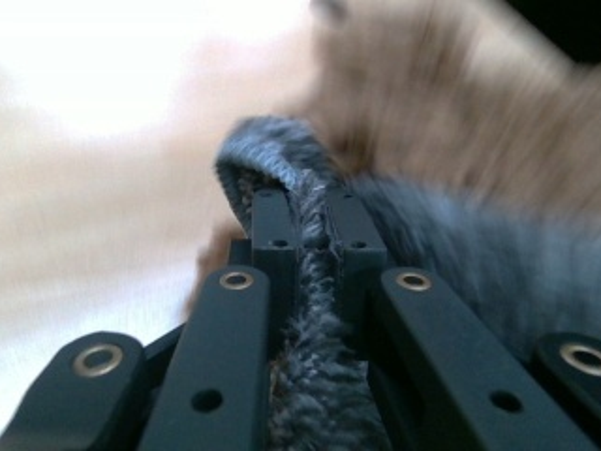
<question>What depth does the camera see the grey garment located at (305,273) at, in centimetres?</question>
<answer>9.5</answer>
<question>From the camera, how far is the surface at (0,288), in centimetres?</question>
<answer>16.9</answer>
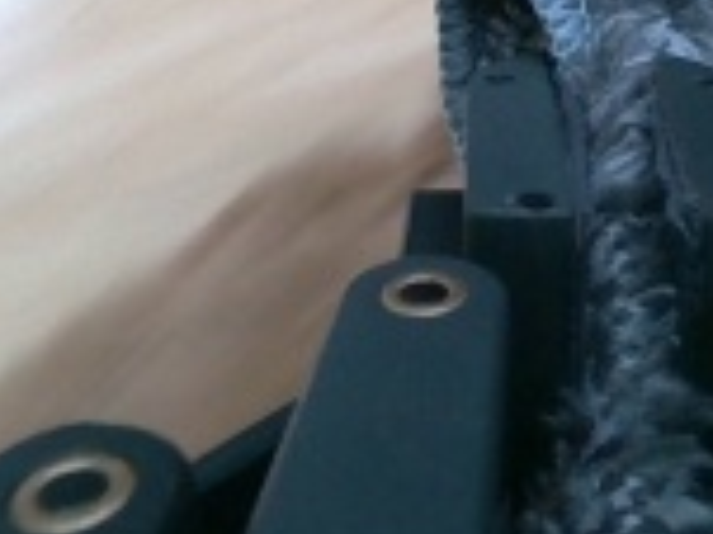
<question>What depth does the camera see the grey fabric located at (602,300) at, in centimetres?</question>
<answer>9.6</answer>
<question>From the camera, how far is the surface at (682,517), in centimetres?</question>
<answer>8.5</answer>
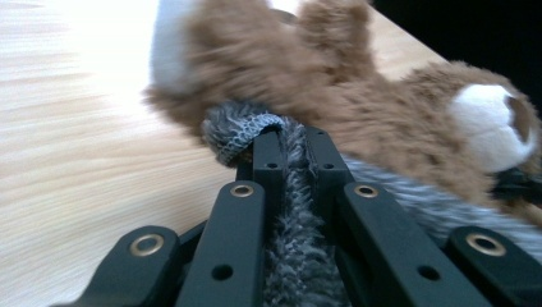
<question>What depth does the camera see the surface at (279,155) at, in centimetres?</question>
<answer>9.2</answer>
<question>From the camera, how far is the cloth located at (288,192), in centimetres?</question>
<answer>9.5</answer>
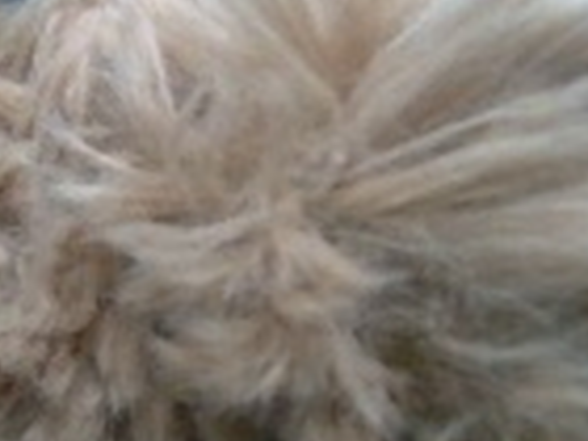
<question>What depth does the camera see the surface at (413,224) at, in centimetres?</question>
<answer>7.3</answer>
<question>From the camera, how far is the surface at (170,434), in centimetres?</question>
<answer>7.2</answer>
